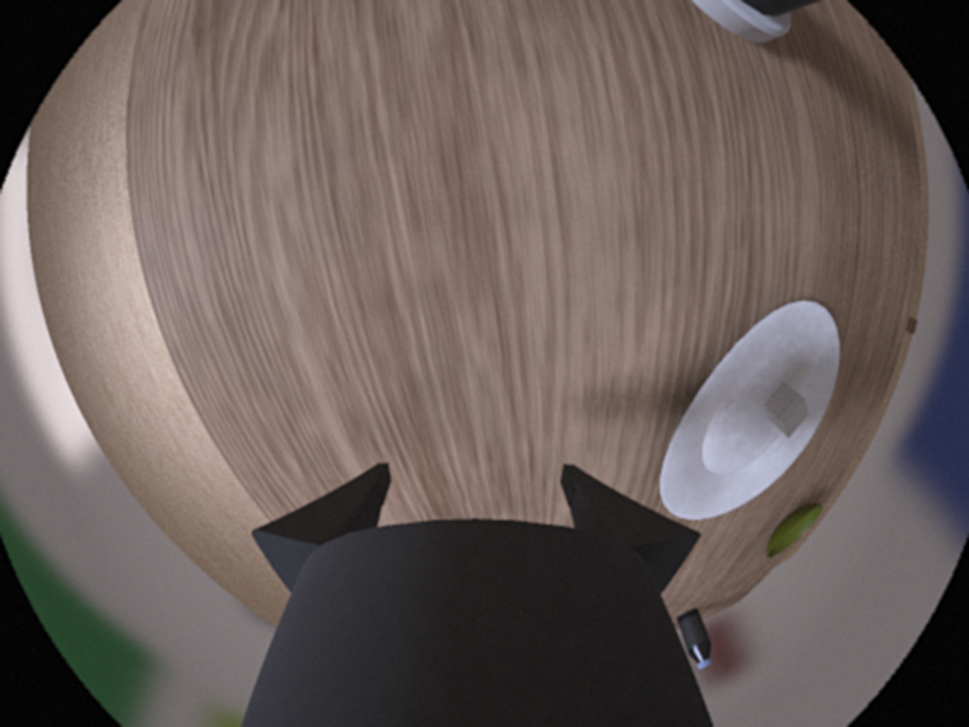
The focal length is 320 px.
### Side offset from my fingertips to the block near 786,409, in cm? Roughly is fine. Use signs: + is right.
21

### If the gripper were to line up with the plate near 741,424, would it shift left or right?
right

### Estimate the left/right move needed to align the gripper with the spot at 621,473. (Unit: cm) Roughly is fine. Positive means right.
10

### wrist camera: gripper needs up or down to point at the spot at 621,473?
down

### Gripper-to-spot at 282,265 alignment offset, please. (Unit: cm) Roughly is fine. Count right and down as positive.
(-9, -8)

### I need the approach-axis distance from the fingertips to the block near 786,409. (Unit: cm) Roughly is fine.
3

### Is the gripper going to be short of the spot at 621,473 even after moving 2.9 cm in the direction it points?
Yes

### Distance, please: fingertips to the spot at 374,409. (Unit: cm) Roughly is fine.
8

